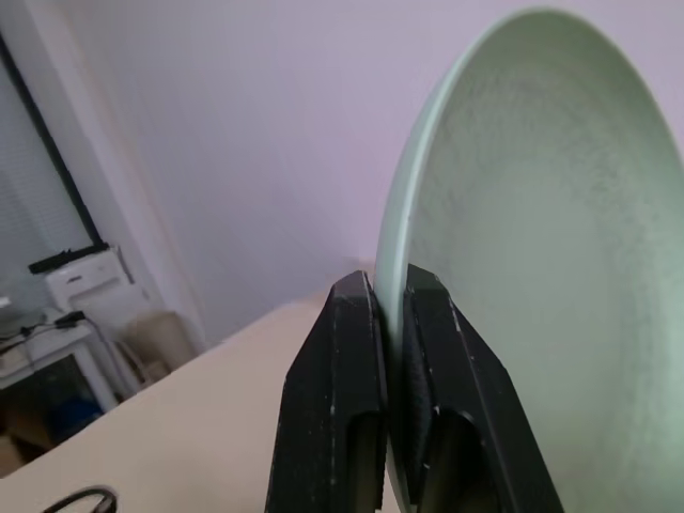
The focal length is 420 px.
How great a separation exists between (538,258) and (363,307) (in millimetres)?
100

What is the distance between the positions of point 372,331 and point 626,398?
0.146 meters

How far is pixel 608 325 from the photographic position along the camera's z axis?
0.165 meters

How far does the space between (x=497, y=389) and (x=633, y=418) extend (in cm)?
13.5

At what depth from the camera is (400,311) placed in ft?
0.248

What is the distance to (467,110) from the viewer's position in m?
0.120

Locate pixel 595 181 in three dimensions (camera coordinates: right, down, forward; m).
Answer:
(0.106, -0.030, 0.170)

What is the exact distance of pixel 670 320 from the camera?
0.169 m

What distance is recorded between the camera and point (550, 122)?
151 millimetres

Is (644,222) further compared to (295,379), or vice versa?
(644,222)

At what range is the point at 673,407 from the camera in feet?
0.517

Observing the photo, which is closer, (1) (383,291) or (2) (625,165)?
(1) (383,291)

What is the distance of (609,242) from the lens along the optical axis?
17.2cm

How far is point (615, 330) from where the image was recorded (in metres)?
0.166

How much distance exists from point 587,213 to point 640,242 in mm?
31

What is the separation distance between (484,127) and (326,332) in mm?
91

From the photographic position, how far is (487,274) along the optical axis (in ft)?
0.424

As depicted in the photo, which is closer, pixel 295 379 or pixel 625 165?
pixel 295 379

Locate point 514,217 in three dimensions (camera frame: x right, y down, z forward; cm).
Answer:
(6.0, -1.3, 14.2)

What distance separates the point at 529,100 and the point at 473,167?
0.120 ft

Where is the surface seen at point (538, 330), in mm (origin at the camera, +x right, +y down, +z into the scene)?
(69, 25, 143)
